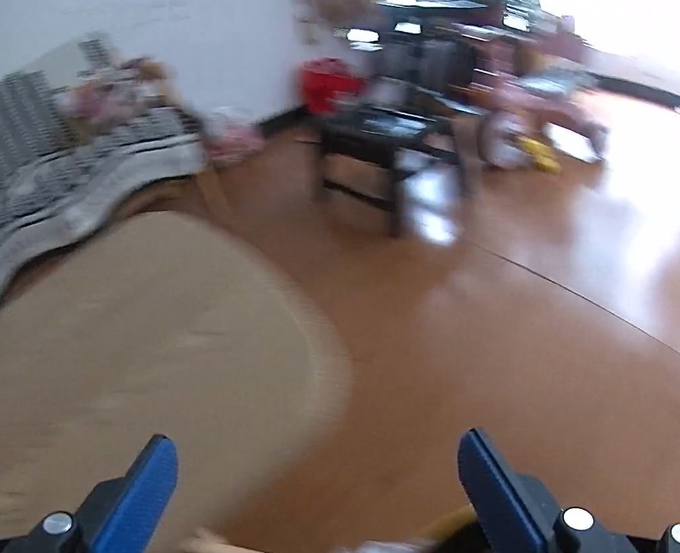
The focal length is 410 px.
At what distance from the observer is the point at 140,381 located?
0.306 meters

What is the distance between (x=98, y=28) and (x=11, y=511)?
1.955 m

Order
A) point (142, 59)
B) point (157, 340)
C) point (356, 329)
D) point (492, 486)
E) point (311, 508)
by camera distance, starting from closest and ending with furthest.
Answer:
1. point (492, 486)
2. point (157, 340)
3. point (311, 508)
4. point (356, 329)
5. point (142, 59)

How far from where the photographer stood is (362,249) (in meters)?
1.163

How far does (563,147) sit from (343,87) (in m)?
1.204

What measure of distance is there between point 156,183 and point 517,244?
1.075m

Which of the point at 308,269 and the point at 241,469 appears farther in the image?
the point at 308,269

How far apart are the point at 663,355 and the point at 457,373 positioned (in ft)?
1.616

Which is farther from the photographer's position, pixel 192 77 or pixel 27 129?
pixel 192 77

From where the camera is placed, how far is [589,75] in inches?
89.80

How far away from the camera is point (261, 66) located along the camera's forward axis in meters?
2.008

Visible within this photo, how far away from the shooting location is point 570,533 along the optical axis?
63 millimetres

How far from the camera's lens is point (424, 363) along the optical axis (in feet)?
2.656

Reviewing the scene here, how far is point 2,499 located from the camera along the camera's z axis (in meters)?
0.223

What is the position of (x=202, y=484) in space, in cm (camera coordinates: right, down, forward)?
(-8.7, 13.0, 22.5)

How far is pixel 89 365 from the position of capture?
336mm

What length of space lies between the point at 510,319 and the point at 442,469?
0.389 metres

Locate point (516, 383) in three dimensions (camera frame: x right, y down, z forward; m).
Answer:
(0.347, 0.199, 0.727)

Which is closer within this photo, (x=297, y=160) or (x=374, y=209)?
(x=374, y=209)

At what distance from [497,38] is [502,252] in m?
0.713

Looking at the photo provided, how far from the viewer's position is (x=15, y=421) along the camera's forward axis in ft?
0.965

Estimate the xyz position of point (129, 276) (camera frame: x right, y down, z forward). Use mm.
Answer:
(-251, -5, 446)

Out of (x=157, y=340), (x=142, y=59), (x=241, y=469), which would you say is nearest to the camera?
(x=241, y=469)
